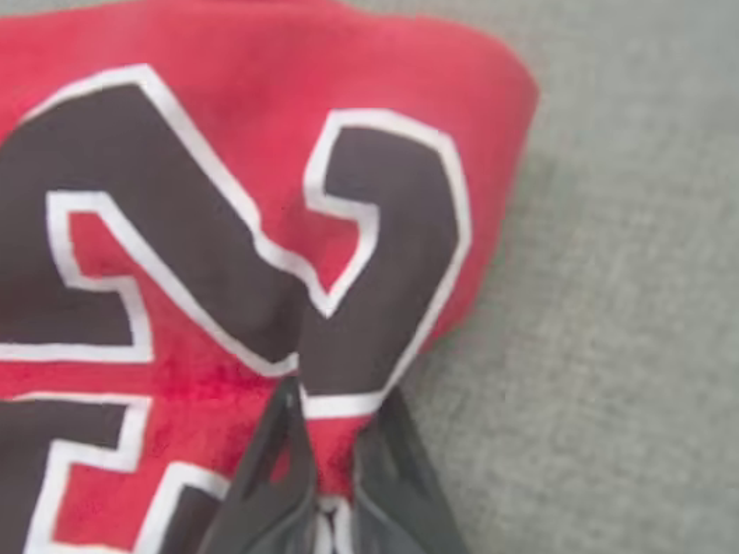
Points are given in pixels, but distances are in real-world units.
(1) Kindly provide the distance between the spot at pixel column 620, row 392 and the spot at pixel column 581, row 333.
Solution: 1.1 centimeters
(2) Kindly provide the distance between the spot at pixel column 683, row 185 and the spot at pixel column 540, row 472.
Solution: 5.3 centimeters
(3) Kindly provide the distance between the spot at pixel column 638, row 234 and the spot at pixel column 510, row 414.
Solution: 3.6 centimeters
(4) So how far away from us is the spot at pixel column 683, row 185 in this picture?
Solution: 11.3 centimeters
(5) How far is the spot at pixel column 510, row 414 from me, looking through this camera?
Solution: 9.8 centimeters
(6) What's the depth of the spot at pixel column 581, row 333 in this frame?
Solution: 10.2 centimeters
